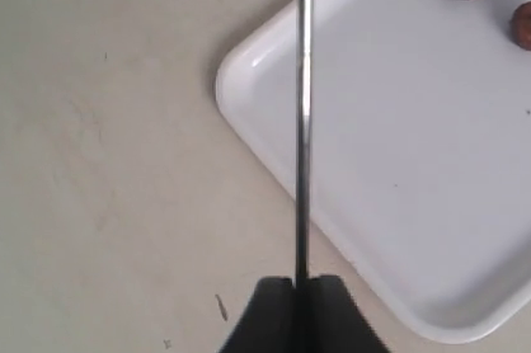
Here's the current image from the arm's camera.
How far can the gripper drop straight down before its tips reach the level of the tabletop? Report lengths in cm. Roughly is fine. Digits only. 19
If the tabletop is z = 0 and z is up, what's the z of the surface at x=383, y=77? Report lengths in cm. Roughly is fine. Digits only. 0
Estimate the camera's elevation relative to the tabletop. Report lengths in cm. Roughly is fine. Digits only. 31
